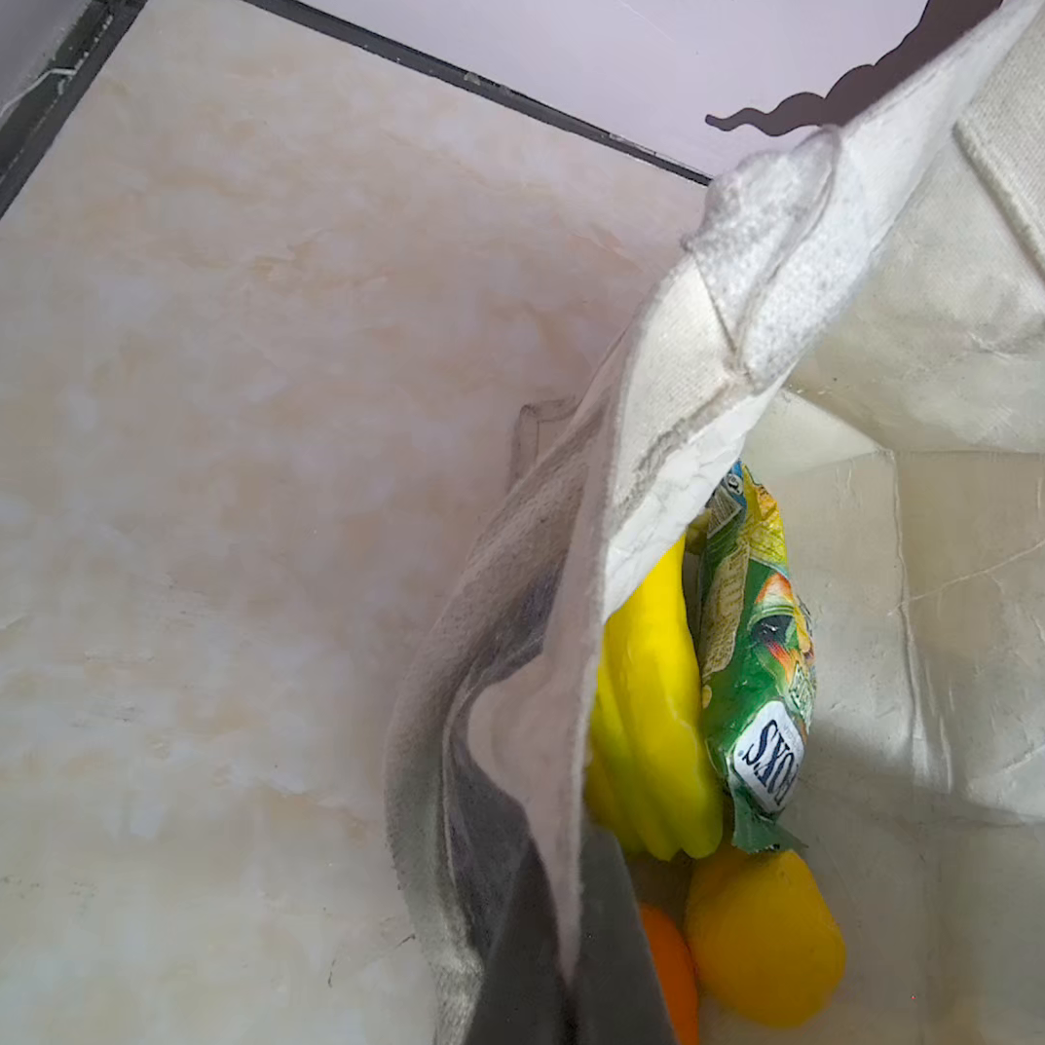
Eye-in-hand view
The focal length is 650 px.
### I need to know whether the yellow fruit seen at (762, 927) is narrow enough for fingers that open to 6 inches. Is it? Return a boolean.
True

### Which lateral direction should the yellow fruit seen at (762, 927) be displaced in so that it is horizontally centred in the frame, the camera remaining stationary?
left

